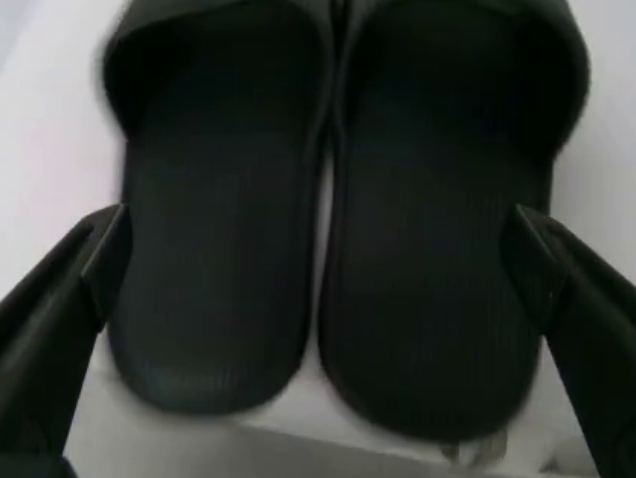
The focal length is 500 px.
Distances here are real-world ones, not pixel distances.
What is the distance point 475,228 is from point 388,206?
0.036 m

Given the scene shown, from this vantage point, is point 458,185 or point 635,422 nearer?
point 635,422

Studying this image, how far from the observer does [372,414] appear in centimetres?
18.9

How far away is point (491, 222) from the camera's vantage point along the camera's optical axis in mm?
208

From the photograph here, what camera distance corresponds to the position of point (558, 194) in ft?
0.755

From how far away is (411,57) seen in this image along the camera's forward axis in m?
0.214

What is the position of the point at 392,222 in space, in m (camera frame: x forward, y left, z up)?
(0.209, -0.031, 0.007)

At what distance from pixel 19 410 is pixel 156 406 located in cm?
13.0

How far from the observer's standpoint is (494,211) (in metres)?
0.210

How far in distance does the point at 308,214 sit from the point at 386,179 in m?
0.036

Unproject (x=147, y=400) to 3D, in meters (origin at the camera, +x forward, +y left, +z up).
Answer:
(0.192, 0.068, -0.064)

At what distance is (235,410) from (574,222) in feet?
0.540

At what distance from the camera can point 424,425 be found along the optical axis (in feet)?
0.614

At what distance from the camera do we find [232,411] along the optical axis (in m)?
0.190

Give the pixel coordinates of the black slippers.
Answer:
[212, 232]

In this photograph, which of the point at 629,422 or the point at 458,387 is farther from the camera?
the point at 458,387

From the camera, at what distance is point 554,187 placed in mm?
232

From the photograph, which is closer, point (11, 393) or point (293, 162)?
point (11, 393)
